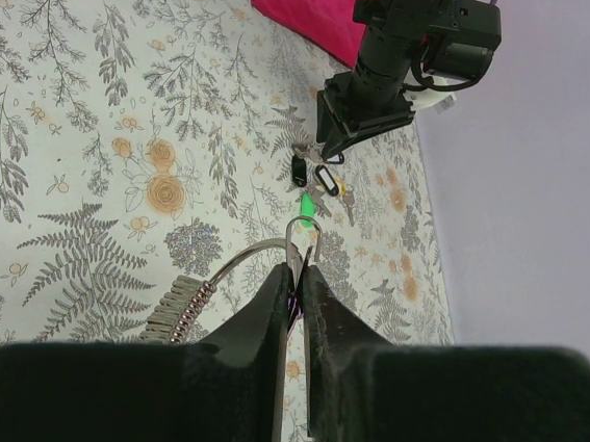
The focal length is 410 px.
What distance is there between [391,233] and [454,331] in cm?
23.7

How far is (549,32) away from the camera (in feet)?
2.090

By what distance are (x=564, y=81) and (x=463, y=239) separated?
0.299 m

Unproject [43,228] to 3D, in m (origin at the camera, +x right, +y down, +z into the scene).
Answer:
(-0.198, 0.006, 0.319)

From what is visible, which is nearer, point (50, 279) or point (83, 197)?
point (50, 279)

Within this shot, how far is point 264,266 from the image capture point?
0.461m

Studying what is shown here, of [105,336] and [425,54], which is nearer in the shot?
[105,336]

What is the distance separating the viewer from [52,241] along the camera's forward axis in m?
0.322

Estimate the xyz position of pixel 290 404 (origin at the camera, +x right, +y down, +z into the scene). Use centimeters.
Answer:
(-0.5, 20.1, 44.5)

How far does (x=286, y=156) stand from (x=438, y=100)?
0.193m

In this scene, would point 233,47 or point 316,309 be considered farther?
point 233,47

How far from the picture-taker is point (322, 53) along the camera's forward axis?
616mm

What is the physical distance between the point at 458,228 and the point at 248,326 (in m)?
0.728

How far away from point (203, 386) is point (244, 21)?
1.826ft

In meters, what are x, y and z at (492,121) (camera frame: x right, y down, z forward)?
(0.344, -0.174, 0.701)

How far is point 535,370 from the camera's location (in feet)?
0.107

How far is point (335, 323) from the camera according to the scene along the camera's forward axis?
89mm

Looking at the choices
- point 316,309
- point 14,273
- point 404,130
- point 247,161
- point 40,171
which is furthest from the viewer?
point 404,130

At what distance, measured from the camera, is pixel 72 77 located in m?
0.357

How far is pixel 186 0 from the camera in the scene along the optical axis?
0.461 meters

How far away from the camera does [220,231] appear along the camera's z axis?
0.431 meters

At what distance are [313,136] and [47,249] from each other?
35.8 cm

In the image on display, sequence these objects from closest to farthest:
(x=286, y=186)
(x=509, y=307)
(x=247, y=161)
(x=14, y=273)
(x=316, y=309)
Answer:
(x=316, y=309), (x=14, y=273), (x=247, y=161), (x=286, y=186), (x=509, y=307)
